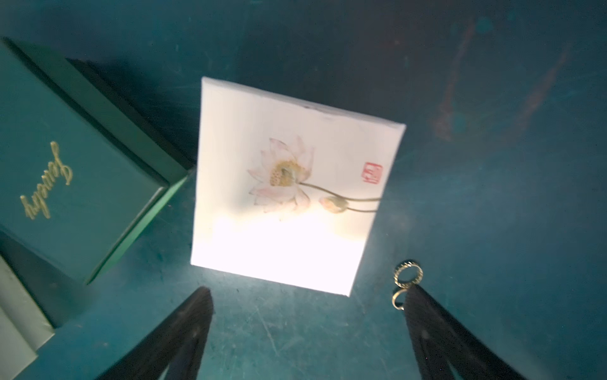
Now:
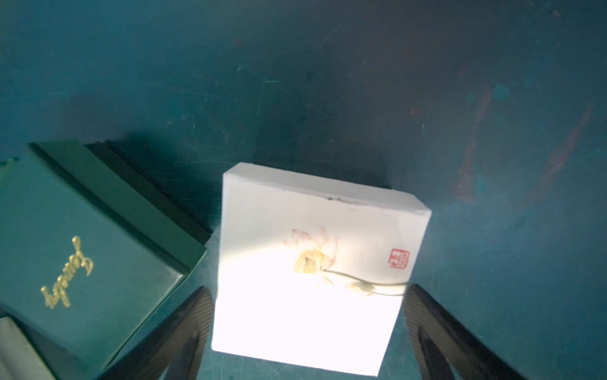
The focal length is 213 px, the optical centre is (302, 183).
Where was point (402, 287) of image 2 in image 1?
[375, 203]
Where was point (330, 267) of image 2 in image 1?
[305, 180]
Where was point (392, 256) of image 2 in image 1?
[365, 170]
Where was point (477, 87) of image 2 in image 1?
[460, 19]
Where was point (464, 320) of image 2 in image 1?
[435, 261]
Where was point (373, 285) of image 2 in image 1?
[346, 200]
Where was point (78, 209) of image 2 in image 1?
[55, 112]
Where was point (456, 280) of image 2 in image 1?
[430, 220]
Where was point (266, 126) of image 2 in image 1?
[250, 51]
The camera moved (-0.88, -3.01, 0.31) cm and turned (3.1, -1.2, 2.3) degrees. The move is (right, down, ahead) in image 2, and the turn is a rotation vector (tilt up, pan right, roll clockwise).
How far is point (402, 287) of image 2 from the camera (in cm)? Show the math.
Same point in image 1: (375, 203)
Lens distortion: small, but non-square pixels can throw off triangulation
Estimated depth ≈ 9.6 cm
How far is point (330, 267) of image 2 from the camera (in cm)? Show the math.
Same point in image 1: (305, 180)
Lens distortion: small
Corrected for the turn = (305, 180) rotated by (-3.1, 1.2, -2.3) degrees = (310, 191)
Parallax in y = 191 - 267 = -76 px
Pixels from centre = 191 - 183 = 8 px
Depth = (focal length · move down - pixels from centre · move ahead) / parallax = (213 · (-3.01) - 8 · 0.31) / (-76) = (-641.13 - 2.48) / (-76) = -643.61 / (-76) = 8.5 cm
